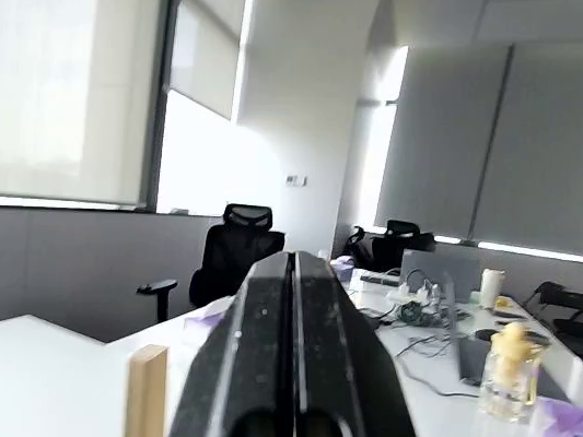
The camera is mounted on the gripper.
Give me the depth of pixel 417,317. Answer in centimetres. ~111.1 cm
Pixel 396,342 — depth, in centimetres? ~92.2 cm
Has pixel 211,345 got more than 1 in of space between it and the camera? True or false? True
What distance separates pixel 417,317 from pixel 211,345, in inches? ~46.6 in
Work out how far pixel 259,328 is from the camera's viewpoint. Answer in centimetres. ~6.5 cm
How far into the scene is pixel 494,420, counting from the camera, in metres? ~0.602 m
